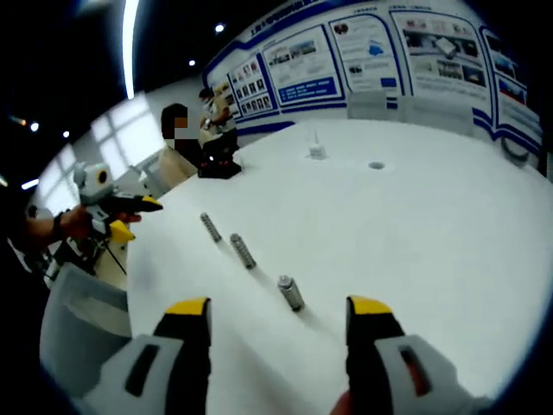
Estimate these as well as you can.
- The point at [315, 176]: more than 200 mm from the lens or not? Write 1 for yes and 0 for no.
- 1
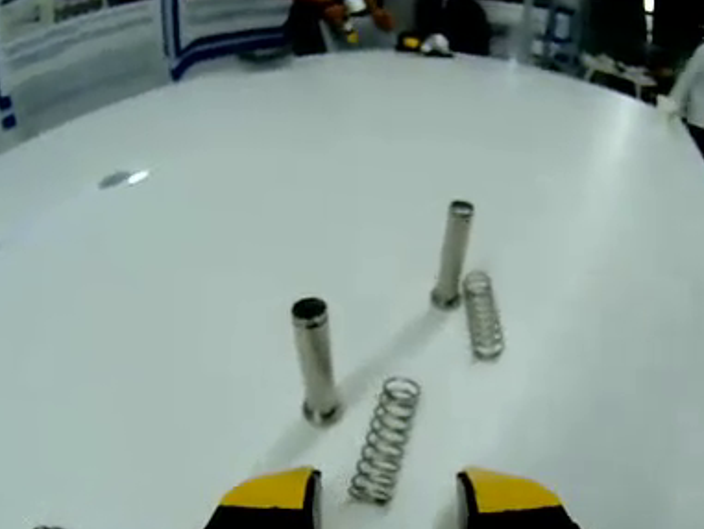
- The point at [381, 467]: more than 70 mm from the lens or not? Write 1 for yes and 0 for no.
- 1
